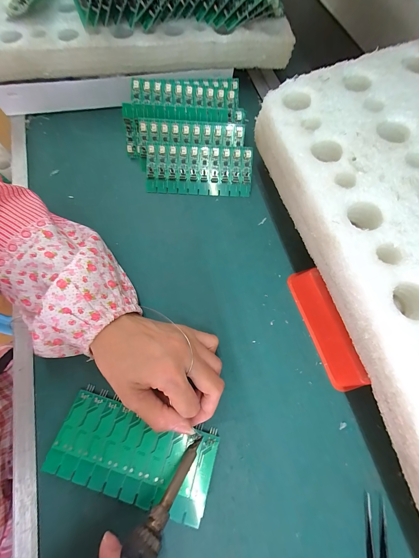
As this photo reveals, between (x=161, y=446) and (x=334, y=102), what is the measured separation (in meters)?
0.358

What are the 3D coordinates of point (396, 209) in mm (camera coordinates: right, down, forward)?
(145, -54, 177)

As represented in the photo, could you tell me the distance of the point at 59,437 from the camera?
20.3 cm

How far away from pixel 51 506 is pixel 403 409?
284mm

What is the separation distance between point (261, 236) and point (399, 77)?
195 mm

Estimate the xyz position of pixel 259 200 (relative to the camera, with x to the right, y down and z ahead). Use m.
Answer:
(0.068, -0.107, 0.308)

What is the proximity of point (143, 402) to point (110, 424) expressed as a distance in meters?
0.057

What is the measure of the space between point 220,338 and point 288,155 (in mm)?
189

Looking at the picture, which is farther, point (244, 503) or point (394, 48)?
point (394, 48)

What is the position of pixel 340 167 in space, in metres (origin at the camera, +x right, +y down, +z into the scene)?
(0.112, -0.096, 0.195)

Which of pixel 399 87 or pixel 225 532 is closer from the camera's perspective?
pixel 225 532

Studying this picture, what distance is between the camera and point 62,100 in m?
0.326

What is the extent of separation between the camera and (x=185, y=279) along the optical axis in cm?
26.9

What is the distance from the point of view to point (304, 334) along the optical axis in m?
0.250

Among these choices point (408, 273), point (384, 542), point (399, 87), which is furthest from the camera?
point (399, 87)

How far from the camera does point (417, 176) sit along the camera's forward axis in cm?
18.4

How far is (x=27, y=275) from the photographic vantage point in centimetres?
21.0

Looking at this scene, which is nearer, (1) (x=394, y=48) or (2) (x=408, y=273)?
(2) (x=408, y=273)

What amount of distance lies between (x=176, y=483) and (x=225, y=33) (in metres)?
0.525

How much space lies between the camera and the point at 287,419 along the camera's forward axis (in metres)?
0.221

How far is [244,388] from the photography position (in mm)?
229

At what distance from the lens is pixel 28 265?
20.7cm

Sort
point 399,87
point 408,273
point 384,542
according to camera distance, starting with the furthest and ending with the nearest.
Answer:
point 399,87 → point 384,542 → point 408,273
